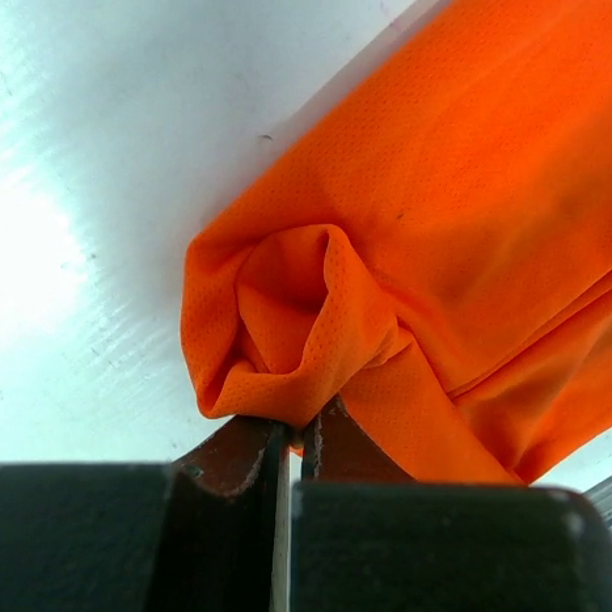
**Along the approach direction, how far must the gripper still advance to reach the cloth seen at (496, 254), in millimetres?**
31

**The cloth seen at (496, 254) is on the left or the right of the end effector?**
right

